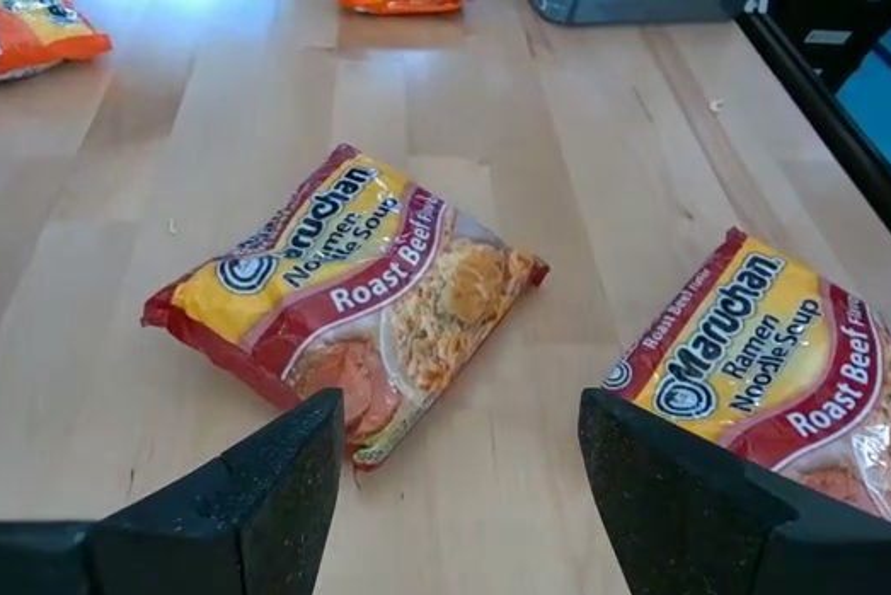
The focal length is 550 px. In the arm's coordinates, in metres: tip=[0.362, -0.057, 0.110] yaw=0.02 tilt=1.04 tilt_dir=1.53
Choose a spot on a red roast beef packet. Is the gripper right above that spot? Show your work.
Red roast beef packet: at (344, 292)
Going straight down, the gripper lands at: (410, 567)
Offset right in the picture ≈ -0.030 m
Offset up in the picture ≈ 0.091 m
Picture right, in the arm's axes = (cos(yaw), sin(yaw)) = (cos(0.02), sin(0.02)) = (1.000, 0.020)
Picture up, in the arm's axes = (-sin(yaw), cos(yaw)) = (-0.020, 1.000)
Move = offset right × picture right + offset up × picture up = -0.030 × (1.000, 0.020) + 0.091 × (-0.020, 1.000) = (-0.032, 0.090) m
New position = tip + move = (0.362, -0.057) + (-0.032, 0.090) = (0.330, 0.033) m
Distance to move = √((-0.032)² + 0.090²) = 0.096 m
Lined up (within 0.02 m)? 0.096 ≥ 0.02, so no
